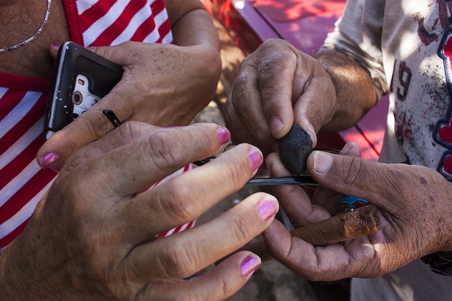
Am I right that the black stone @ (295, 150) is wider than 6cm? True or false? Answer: False.
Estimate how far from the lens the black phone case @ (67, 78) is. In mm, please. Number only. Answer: 393
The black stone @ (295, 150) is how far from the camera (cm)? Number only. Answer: 42.2
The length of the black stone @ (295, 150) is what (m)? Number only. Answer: 0.038
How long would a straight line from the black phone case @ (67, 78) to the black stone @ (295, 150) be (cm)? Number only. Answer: 18.1
